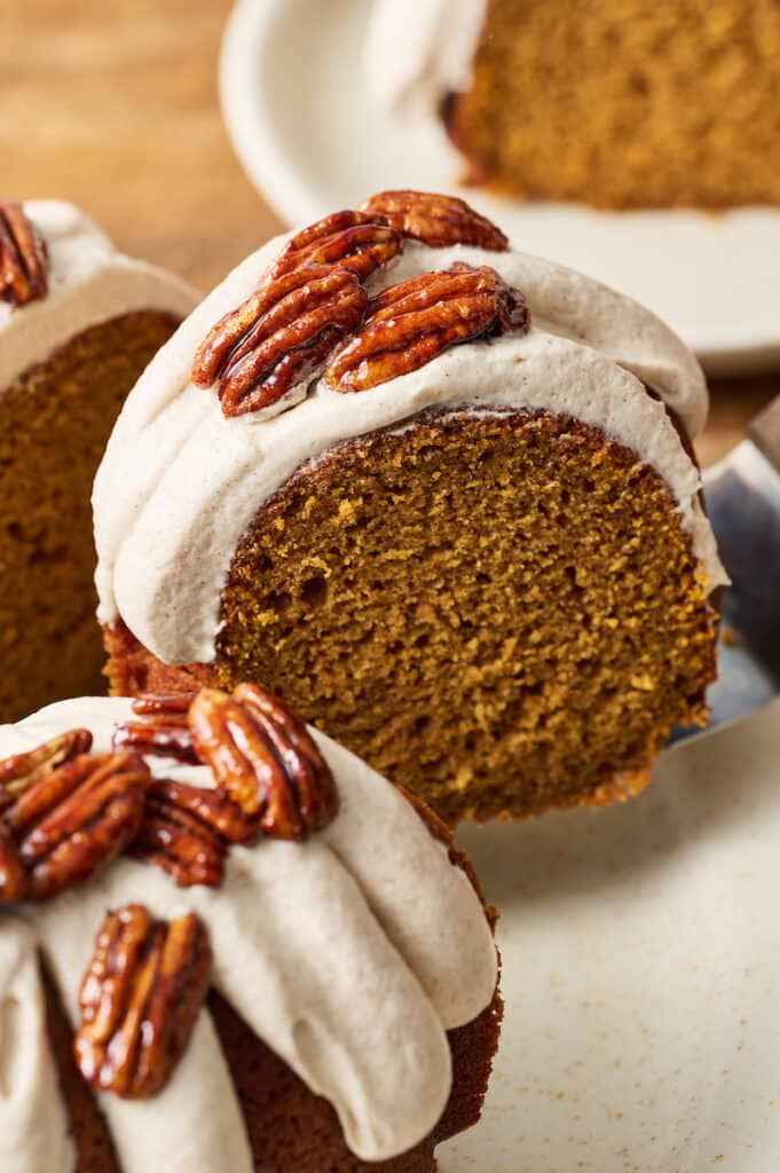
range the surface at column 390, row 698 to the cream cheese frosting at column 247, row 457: 2 inches.
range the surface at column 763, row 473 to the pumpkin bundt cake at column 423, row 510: 3 inches.
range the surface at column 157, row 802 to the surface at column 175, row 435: 3 inches.
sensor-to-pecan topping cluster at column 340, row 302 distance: 14 inches.
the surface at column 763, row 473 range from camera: 17 inches.
